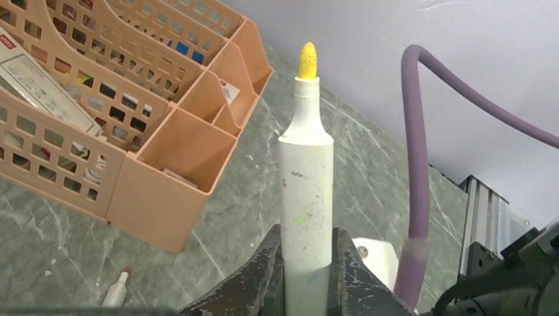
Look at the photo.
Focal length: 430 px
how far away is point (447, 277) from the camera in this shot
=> Its depth is about 0.55 m.
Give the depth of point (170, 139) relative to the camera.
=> 0.42 m or so.
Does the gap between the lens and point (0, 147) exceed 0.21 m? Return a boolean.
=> True
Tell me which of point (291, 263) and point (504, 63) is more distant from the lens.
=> That would be point (504, 63).
